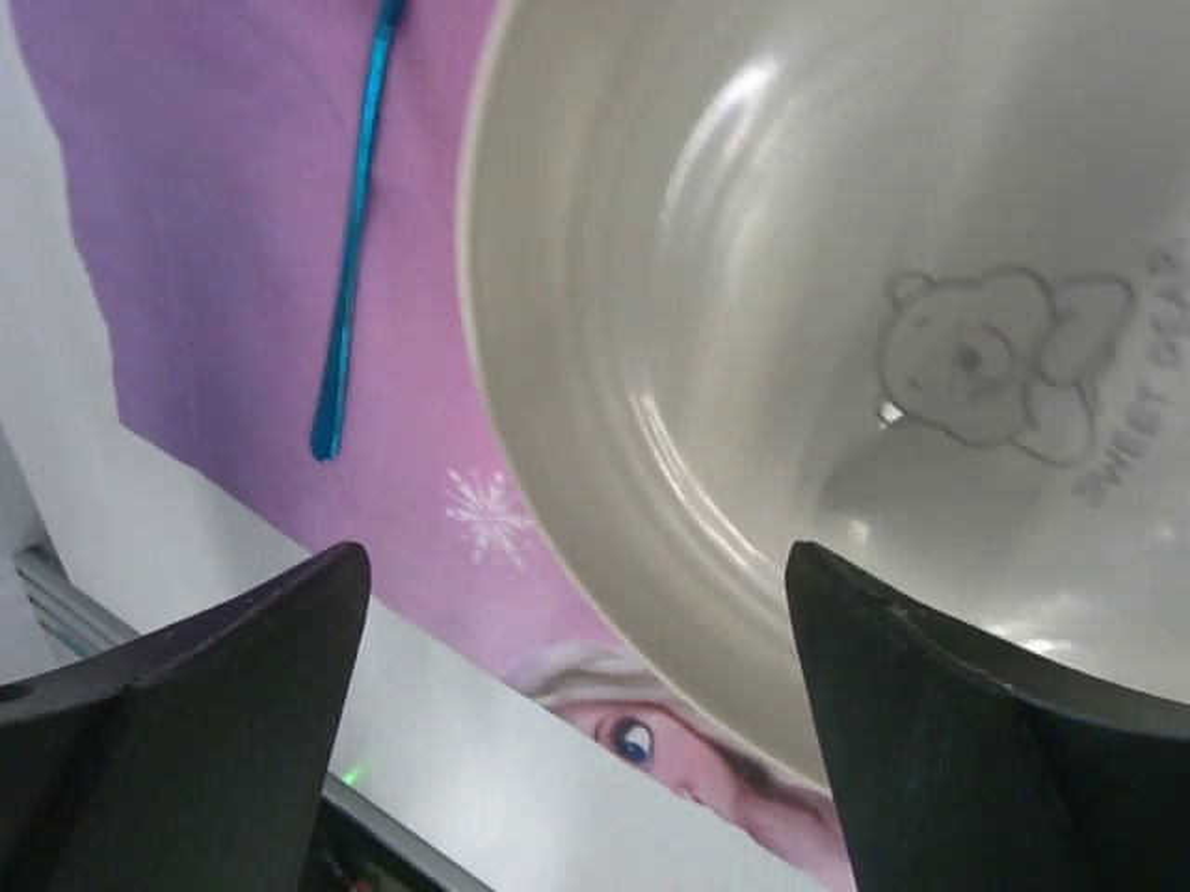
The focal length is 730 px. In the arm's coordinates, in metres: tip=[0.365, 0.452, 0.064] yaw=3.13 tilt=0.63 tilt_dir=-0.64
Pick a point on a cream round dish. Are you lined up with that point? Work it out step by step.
Cream round dish: pixel (800, 277)
Going straight down, the gripper lands at: (645, 482)
Gap right in the picture ≈ 0.028 m
Gap up in the picture ≈ 0.054 m
Picture right, in the arm's axes = (cos(yaw), sin(yaw)) = (cos(3.13), sin(3.13)) = (-1.000, 0.012)
Picture up, in the arm's axes = (-sin(yaw), cos(yaw)) = (-0.012, -1.000)
Move = gap right × picture right + gap up × picture up = 0.028 × (-1.000, 0.012) + 0.054 × (-0.012, -1.000) = (-0.029, -0.054) m
New position = tip + move = (0.365, 0.452) + (-0.029, -0.054) = (0.336, 0.398) m
Length of the move = √((-0.029)² + (-0.054)²) = 0.061 m
Lined up (within 0.02 m)? 0.061 ≥ 0.02, so no
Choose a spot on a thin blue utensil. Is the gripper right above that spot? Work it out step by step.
Thin blue utensil: pixel (356, 242)
Going straight down, the gripper lands at: (645, 482)
Gap right in the picture ≈ -0.087 m
Gap up in the picture ≈ 0.045 m
Picture right, in the arm's axes = (cos(yaw), sin(yaw)) = (cos(3.13), sin(3.13)) = (-1.000, 0.012)
Picture up, in the arm's axes = (-sin(yaw), cos(yaw)) = (-0.012, -1.000)
Move = gap right × picture right + gap up × picture up = -0.087 × (-1.000, 0.012) + 0.045 × (-0.012, -1.000) = (0.086, -0.046) m
New position = tip + move = (0.365, 0.452) + (0.086, -0.046) = (0.451, 0.406) m
Length of the move = √(0.086² + (-0.046)²) = 0.098 m
Lined up (within 0.02 m)? 0.098 ≥ 0.02, so no
